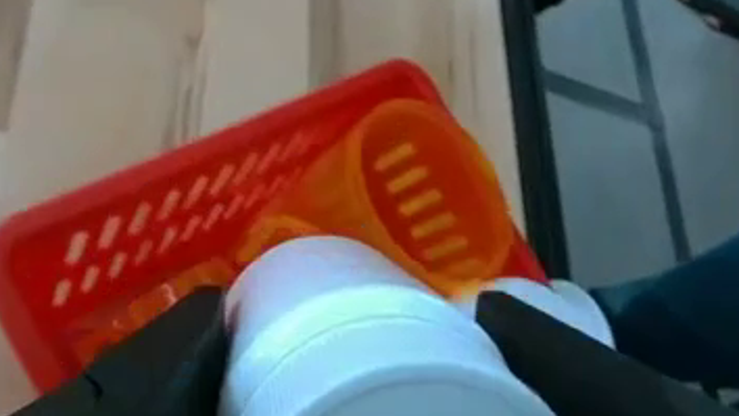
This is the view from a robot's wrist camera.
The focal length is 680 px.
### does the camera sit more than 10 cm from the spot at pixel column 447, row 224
yes

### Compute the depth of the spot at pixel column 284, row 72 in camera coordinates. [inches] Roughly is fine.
9 in

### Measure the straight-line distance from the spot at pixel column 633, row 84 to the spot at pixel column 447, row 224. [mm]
2144 mm

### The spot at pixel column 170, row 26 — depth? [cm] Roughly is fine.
20 cm

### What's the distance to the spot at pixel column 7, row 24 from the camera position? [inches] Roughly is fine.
7 in

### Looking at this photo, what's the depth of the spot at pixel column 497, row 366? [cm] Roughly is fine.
8 cm

